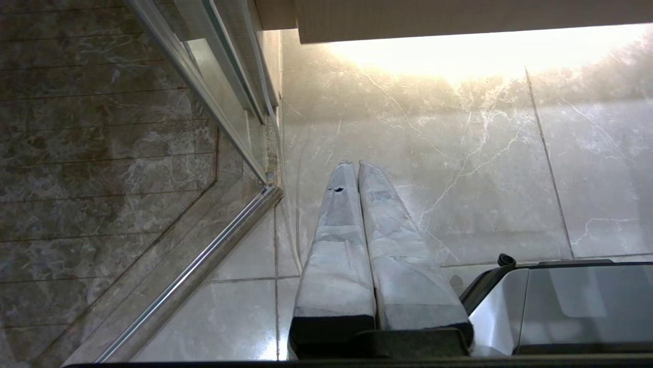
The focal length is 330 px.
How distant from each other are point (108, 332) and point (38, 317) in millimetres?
131

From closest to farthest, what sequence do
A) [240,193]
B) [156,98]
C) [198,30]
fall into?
[198,30] → [240,193] → [156,98]

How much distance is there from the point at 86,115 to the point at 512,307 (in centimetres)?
80.7

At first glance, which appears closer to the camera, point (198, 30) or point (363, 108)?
point (198, 30)

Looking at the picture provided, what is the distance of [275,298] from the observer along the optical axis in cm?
58.6

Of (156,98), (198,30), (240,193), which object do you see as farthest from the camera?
(156,98)

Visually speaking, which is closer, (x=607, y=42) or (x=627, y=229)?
(x=627, y=229)

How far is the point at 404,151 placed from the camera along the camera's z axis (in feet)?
2.199

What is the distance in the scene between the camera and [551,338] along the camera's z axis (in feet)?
1.215

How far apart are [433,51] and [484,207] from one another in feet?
1.176

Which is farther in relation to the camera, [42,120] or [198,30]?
[42,120]

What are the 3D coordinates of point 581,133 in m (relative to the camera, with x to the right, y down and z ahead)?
(0.528, -0.113, 0.678)

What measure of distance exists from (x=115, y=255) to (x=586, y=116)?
0.961m

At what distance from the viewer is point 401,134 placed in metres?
0.680

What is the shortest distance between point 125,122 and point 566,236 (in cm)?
88.5

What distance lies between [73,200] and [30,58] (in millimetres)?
349

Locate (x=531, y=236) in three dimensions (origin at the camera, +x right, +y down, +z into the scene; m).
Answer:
(0.391, 0.092, 0.624)

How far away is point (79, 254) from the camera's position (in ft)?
1.935

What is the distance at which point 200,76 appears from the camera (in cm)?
31.7

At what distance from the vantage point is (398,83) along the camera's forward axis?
2.334ft

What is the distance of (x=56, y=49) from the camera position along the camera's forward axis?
711 millimetres

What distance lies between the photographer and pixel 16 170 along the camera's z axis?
2.090ft

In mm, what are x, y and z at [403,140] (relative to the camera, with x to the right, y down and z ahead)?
(159, -98, 676)
